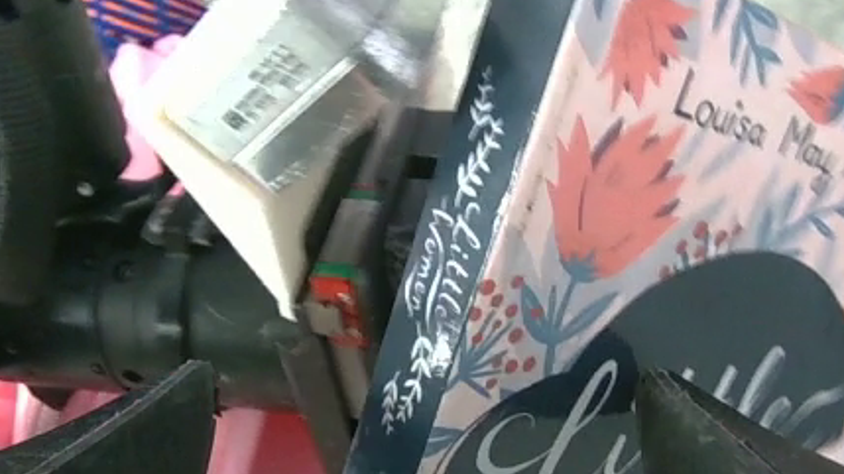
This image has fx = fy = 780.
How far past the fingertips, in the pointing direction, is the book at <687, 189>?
Around 12 millimetres forward.
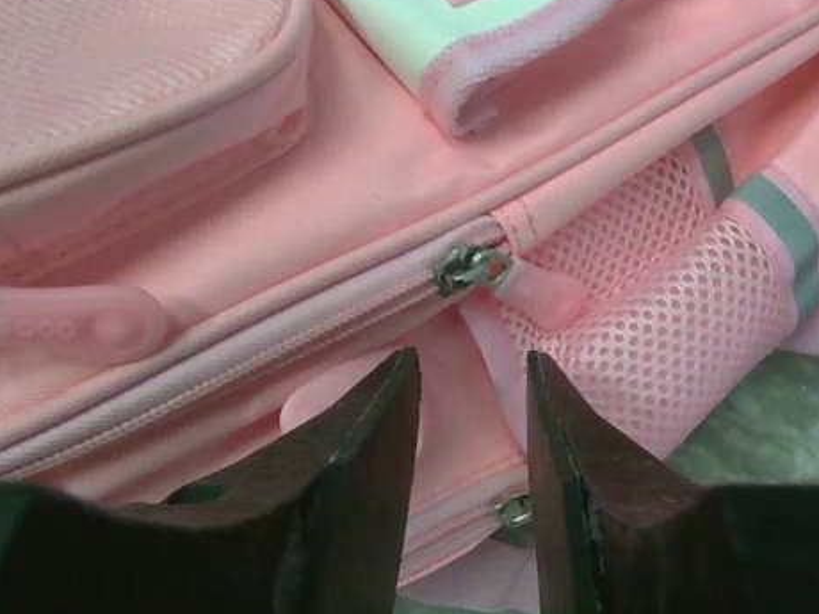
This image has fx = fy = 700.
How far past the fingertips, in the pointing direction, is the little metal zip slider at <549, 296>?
Around 21 millimetres forward.
